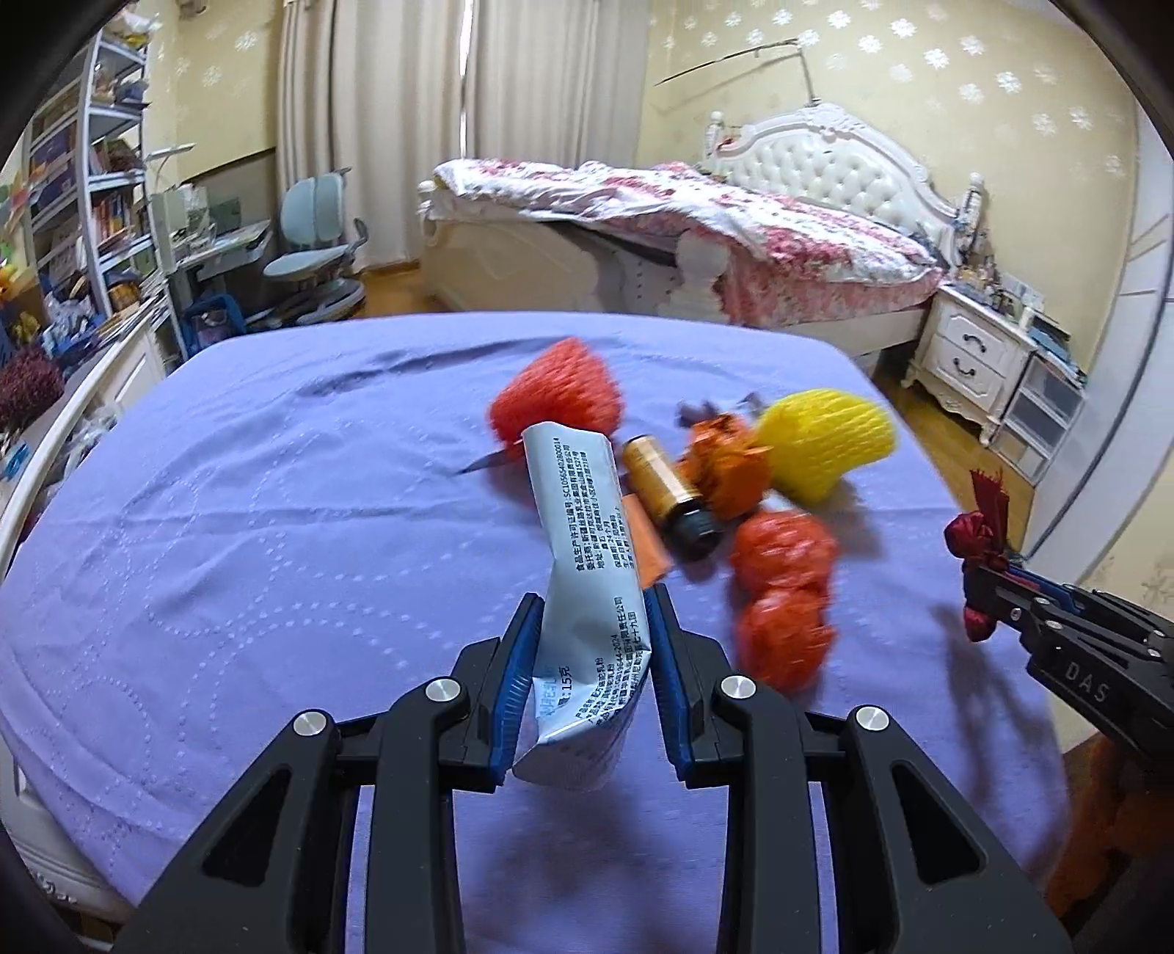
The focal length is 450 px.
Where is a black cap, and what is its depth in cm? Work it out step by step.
Position in the image: (695, 534)
Endpoints: (681, 514), (710, 554)
Size in pixels = √((710 − 681)² + (554 − 514)²) = 49 px
Actual size ≈ 2.3 cm
Depth = focal length × actual size ÷ size in pixels = 450 × 2.3 ÷ 49 = 21.1 cm
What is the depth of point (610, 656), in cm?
9.8
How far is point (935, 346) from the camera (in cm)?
149.5
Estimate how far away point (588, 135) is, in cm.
240.9
